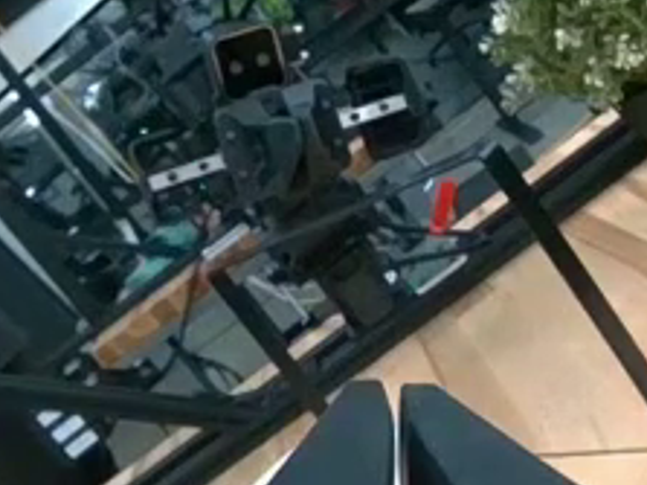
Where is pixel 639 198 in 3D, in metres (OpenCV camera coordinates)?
(0.231, -0.032, 0.689)

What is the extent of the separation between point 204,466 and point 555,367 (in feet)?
1.123

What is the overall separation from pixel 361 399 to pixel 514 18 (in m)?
0.552

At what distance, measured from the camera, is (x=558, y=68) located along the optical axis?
59.9 cm

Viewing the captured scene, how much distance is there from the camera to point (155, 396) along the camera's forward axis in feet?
2.494

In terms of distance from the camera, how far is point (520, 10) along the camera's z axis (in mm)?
609

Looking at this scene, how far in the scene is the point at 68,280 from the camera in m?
2.096

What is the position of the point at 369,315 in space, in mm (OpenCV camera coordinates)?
(38, 59, 768)

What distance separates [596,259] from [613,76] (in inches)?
5.32

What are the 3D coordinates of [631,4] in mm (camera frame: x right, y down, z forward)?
(183, -142, 563)

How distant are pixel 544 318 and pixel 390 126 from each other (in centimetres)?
16.2

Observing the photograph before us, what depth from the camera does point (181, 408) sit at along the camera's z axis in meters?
0.760

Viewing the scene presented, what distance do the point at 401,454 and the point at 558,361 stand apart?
1.613ft

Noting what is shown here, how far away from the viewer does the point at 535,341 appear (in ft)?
1.991

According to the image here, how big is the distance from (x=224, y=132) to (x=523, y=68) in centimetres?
20.0

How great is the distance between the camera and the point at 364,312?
2.521ft

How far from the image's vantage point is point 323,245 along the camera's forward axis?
2.488ft

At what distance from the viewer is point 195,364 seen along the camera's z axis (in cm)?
188.2
